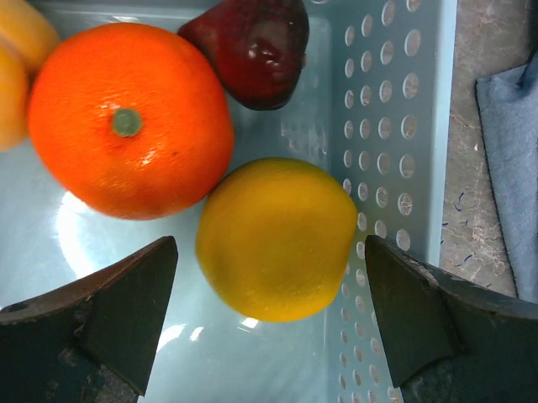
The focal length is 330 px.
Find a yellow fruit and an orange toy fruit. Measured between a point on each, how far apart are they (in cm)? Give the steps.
Yellow fruit: at (279, 220), depth ≈ 12.6 cm
Orange toy fruit: at (129, 121), depth ≈ 10.8 cm
Offset across the image ≈ 6.0 cm
Depth offset = 12.6 - 10.8 = 1.8 cm
Total distance = √(offset across the image² + depth offset²) = √(6.0² + 1.8²) = 6.3 cm
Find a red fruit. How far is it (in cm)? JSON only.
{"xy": [253, 41], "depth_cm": 12.1}
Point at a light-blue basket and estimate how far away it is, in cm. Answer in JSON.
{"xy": [365, 117], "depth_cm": 15.3}
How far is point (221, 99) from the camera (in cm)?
12.7
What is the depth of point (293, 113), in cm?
17.8
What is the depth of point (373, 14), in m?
0.140
